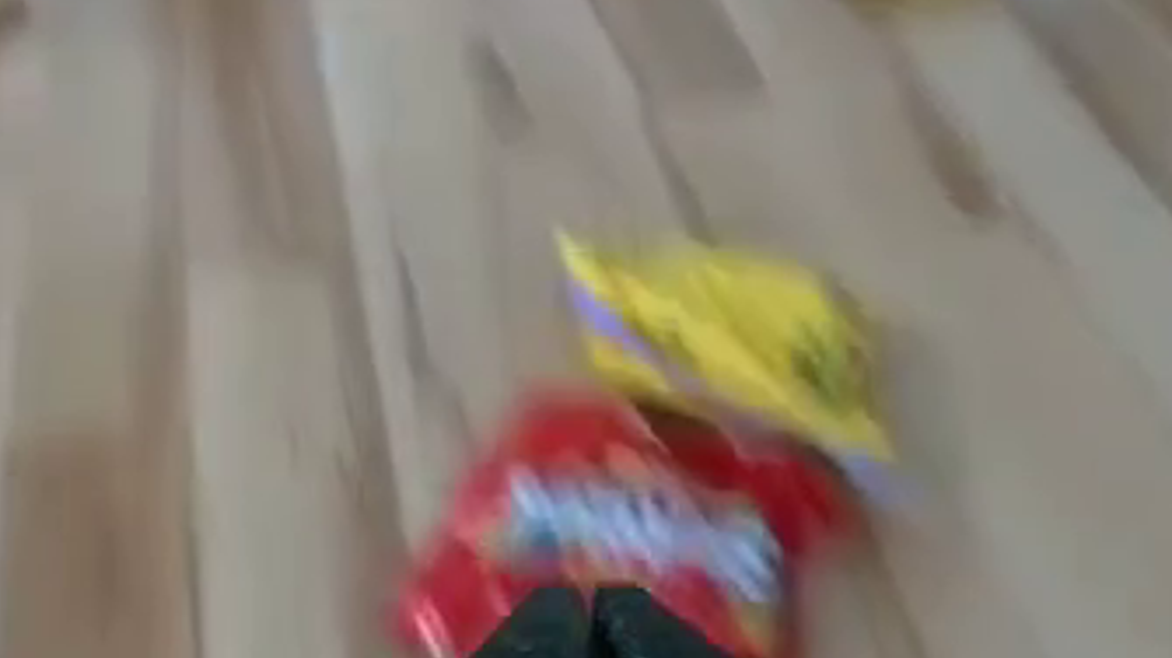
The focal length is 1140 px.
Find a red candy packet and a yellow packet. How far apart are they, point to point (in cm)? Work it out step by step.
Red candy packet: pixel (648, 502), depth ≈ 23.1 cm
Yellow packet: pixel (729, 330), depth ≈ 24.6 cm
Gap across the image ≈ 4.1 cm
Depth gap = 24.6 - 23.1 = 1.5 cm
Distance = √(gap across the image² + depth gap²) = √(4.1² + 1.5²) = 4.4 cm
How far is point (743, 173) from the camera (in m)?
0.320
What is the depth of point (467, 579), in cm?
23.1
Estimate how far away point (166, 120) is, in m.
0.337
